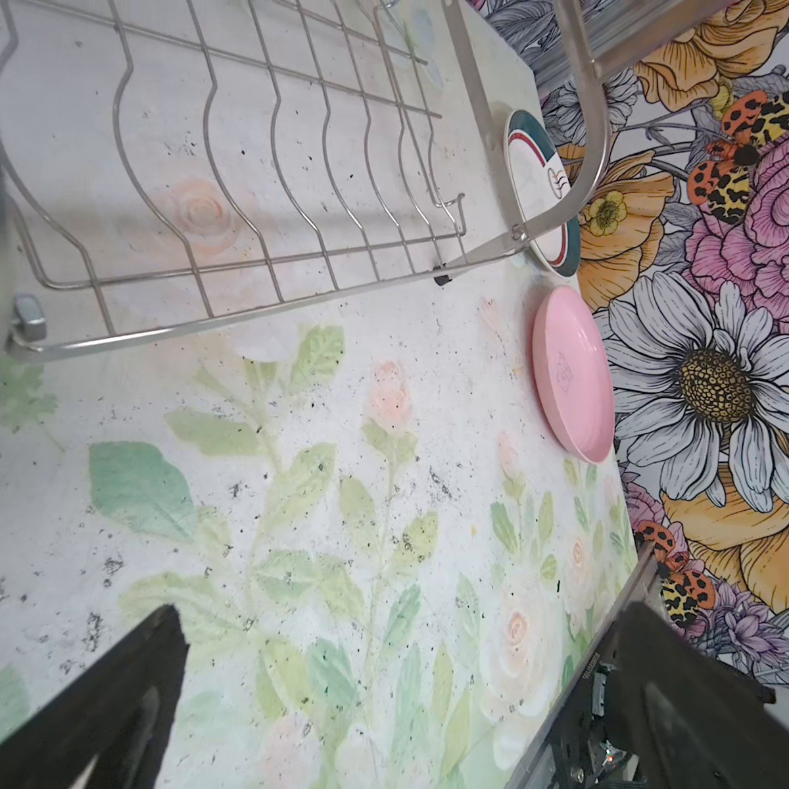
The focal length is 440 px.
Q1. Which way must you shift to be aligned with the dish rack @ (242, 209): left or right?
A1. left

Q2. From the camera's perspective on the wrist, up or down to point at the dish rack?
A2. up

